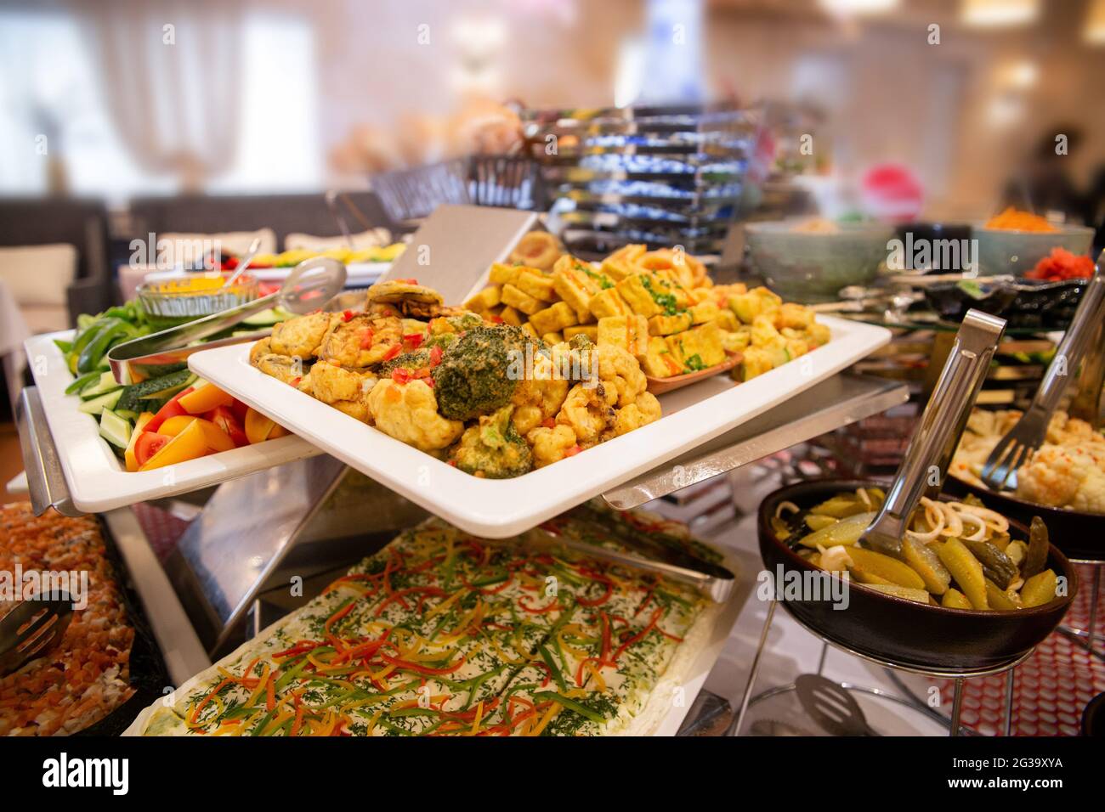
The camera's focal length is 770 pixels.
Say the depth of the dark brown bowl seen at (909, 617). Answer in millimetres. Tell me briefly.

I'd say 546 millimeters.

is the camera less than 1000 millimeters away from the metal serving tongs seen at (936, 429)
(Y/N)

Y

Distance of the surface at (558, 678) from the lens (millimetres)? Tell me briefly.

The camera is 639 millimeters from the surface at (558, 678).

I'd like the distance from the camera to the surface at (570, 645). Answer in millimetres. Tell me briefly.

The camera is 680 millimeters from the surface at (570, 645).

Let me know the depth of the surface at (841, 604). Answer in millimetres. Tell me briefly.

Its depth is about 572 millimeters.

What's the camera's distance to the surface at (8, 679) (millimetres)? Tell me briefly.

614 millimeters.

